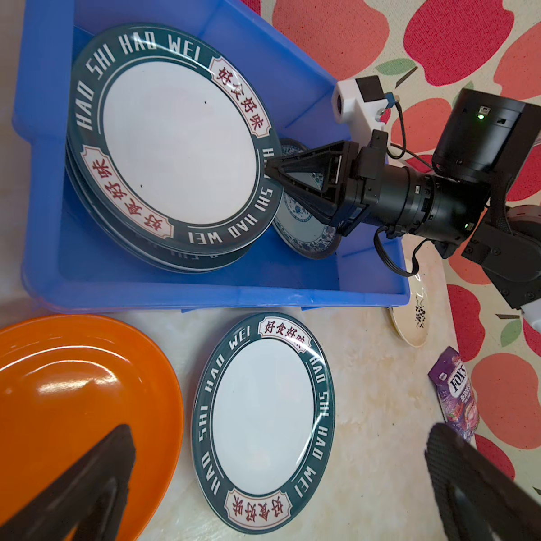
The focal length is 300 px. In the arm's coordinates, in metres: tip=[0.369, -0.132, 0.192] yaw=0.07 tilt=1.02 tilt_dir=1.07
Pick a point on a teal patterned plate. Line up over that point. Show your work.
Teal patterned plate: at (301, 229)
Where the gripper would land: (119, 405)
Offset right in the picture ≈ 0.183 m
Offset up in the picture ≈ 0.184 m
Picture right, in the arm's axes = (cos(yaw), sin(yaw)) = (cos(0.07), sin(0.07)) = (0.998, 0.070)
Picture up, in the arm's axes = (-sin(yaw), cos(yaw)) = (-0.070, 0.998)
Move = offset right × picture right + offset up × picture up = 0.183 × (0.998, 0.070) + 0.184 × (-0.070, 0.998) = (0.170, 0.196) m
Goal = tip + move = (0.369, -0.132) + (0.170, 0.196) = (0.539, 0.064) m
Length of the move = √(0.170² + 0.196²) = 0.259 m
Already lined up (within 0.02 m)? 0.259 ≥ 0.02, so no
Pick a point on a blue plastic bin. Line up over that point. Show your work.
Blue plastic bin: at (212, 295)
Where the gripper would land: (119, 405)
Offset right in the picture ≈ 0.018 m
Offset up in the picture ≈ 0.061 m
Picture right, in the arm's axes = (cos(yaw), sin(yaw)) = (cos(0.07), sin(0.07)) = (0.998, 0.070)
Picture up, in the arm's axes = (-sin(yaw), cos(yaw)) = (-0.070, 0.998)
Move = offset right × picture right + offset up × picture up = 0.018 × (0.998, 0.070) + 0.061 × (-0.070, 0.998) = (0.014, 0.062) m
Goal = tip + move = (0.369, -0.132) + (0.014, 0.062) = (0.383, -0.070) m
Length of the move = √(0.014² + 0.062²) = 0.064 m
Already lined up (within 0.02 m)? 0.064 ≥ 0.02, so no
